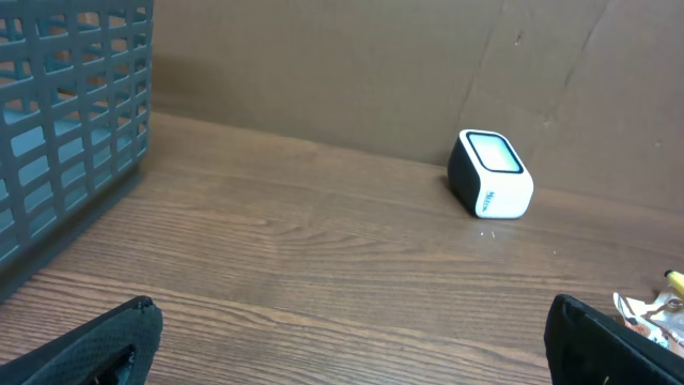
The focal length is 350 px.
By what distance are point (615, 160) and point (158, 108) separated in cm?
81.3

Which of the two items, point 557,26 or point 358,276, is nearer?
point 358,276

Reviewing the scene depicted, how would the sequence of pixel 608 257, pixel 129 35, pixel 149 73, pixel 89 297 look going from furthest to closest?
pixel 608 257
pixel 149 73
pixel 129 35
pixel 89 297

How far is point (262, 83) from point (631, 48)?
0.571 metres

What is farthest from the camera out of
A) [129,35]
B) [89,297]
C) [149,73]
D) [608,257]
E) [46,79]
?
[608,257]

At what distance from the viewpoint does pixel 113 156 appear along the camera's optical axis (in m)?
0.332

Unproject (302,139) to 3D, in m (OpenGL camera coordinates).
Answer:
(-0.072, 0.097, -0.617)

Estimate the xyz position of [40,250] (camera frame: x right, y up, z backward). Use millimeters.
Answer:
(-252, -47, -285)

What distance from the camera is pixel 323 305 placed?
309 millimetres

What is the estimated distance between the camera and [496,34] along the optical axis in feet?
1.697

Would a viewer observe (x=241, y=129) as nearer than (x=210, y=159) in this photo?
No

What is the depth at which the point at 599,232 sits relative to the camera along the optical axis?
20.12 inches

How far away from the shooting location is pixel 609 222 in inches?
21.45

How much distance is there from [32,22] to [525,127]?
2.034ft

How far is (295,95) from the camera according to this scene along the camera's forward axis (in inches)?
23.28

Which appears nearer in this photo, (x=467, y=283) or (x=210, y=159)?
(x=467, y=283)

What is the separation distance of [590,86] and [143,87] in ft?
2.070

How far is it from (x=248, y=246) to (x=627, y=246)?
0.523m

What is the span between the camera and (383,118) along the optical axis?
0.595 meters

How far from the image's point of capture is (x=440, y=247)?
412 mm

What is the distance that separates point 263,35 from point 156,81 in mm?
213

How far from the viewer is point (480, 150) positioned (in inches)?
19.69

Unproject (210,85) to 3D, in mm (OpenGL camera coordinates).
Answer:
(-231, 188, -596)
